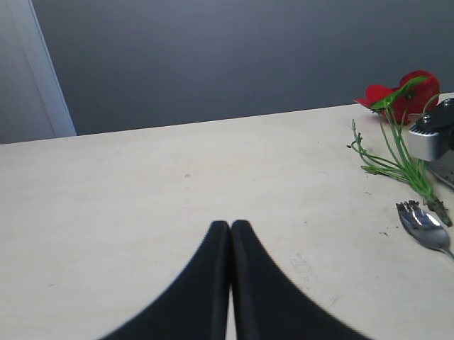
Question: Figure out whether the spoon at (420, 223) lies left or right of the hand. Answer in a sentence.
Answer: With the gripper as reference, the spoon at (420, 223) sits to the right.

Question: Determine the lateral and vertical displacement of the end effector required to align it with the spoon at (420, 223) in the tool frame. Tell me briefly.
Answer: It's 0.212 metres right and 0.135 metres down.

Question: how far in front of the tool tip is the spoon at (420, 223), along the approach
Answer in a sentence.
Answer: The spoon at (420, 223) lies ahead of the gripper tips, along the gripper axis, by 0.235 metres.

